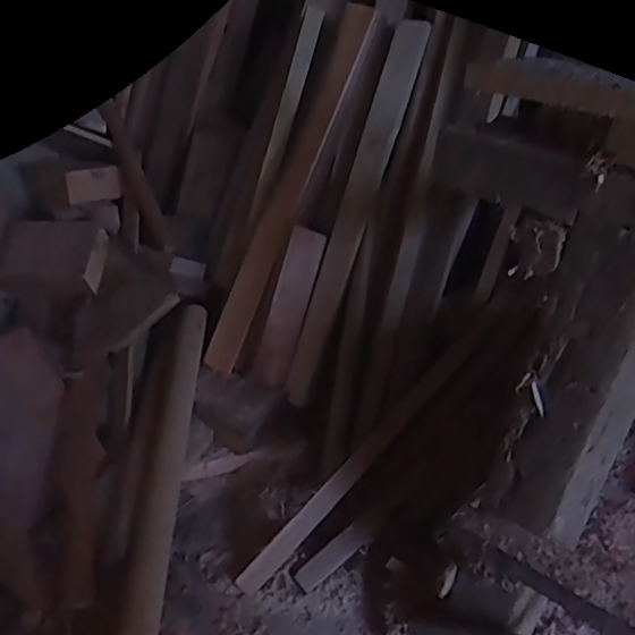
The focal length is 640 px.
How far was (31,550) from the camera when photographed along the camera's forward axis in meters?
0.845

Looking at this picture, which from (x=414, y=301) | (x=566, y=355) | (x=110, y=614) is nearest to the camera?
(x=566, y=355)

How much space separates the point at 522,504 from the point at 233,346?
597mm

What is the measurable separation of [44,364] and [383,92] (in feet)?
2.201

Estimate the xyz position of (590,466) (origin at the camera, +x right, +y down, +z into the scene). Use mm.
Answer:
(256, 140, 604)

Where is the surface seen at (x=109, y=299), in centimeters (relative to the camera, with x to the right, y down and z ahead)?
(-34.5, -2.9, 106.5)

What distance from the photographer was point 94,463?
923mm

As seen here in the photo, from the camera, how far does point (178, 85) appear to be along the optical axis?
1.269m

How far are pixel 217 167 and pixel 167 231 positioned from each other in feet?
0.507

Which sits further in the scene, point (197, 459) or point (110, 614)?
point (197, 459)

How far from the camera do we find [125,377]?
1.048 meters

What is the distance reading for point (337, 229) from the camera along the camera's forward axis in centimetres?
104.4

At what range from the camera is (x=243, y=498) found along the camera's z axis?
97.5 cm

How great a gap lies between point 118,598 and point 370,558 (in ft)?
1.101

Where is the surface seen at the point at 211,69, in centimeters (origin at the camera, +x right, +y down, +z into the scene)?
(-21.0, -49.1, 127.3)

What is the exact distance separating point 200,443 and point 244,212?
40.6cm

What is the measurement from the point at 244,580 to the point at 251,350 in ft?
1.212

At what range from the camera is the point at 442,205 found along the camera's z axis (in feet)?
3.078

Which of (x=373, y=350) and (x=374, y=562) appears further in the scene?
(x=373, y=350)

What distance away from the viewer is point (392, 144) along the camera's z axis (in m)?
1.020

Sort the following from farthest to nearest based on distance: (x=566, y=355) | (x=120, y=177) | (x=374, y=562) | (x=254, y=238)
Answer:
(x=120, y=177), (x=254, y=238), (x=374, y=562), (x=566, y=355)

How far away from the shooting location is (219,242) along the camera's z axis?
1.165m

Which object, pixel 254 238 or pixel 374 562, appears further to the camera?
pixel 254 238
